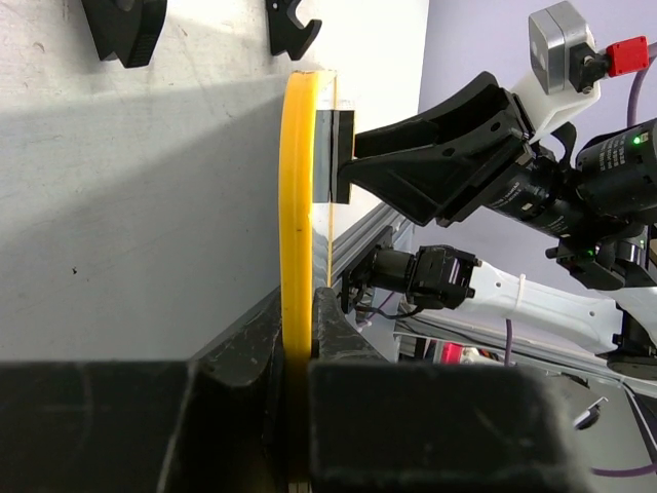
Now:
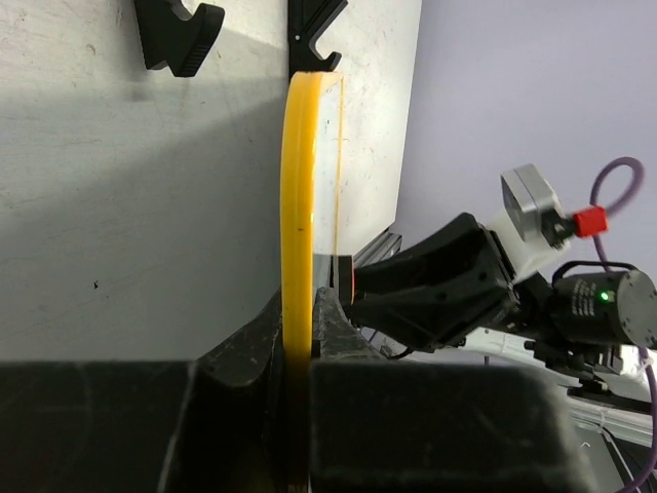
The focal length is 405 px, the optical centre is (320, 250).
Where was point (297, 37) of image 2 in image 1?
[274, 5]
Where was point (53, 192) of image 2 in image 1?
[19, 190]
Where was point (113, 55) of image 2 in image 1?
[64, 50]
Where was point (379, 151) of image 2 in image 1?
[387, 108]
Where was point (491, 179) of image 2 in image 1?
hidden
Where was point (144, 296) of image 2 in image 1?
[126, 276]
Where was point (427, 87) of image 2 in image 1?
[444, 34]
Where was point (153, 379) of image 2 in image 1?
on the gripper
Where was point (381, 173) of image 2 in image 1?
hidden
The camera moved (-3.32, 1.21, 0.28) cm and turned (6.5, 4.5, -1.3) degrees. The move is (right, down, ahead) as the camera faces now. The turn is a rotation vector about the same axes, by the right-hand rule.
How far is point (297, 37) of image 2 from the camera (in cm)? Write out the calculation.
In image 1: (274, 5)
Lens distortion: small
Without the rotation = (274, 5) rotated by (-6.5, -4.5, 1.3) degrees = (250, 60)
Parallax in x = 250 - 297 = -47 px
Pixels from centre = 250 - 320 = -70 px
Depth = (focal length · move right - pixels from centre · move ahead) / parallax = (405 · (-3.32) - (-70) · 0.28) / (-47) = (-1344.6 - (-19.6)) / (-47) = -1325 / (-47) = 28.2 cm
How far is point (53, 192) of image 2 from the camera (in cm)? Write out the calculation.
In image 1: (19, 190)
Lens distortion: small
Without the rotation = (19, 190) rotated by (-6.5, -4.5, 1.3) degrees = (-29, 227)
Parallax in x = -29 - 53 = -82 px
Pixels from centre = -29 - 320 = -349 px
Depth = (focal length · move right - pixels from centre · move ahead) / parallax = (405 · (-3.32) - (-349) · 0.28) / (-82) = (-1344.6 - (-97.72)) / (-82) = -1246.88 / (-82) = 15.2 cm
